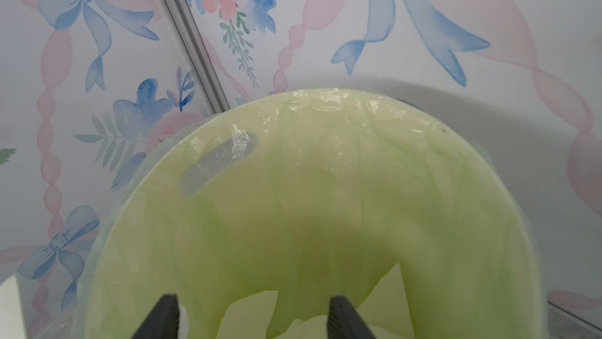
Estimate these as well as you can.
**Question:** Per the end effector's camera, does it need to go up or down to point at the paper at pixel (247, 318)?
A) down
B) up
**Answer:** A

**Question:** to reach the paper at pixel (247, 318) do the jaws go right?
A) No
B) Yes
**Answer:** A

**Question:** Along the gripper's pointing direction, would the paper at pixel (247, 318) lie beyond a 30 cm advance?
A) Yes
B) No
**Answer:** B

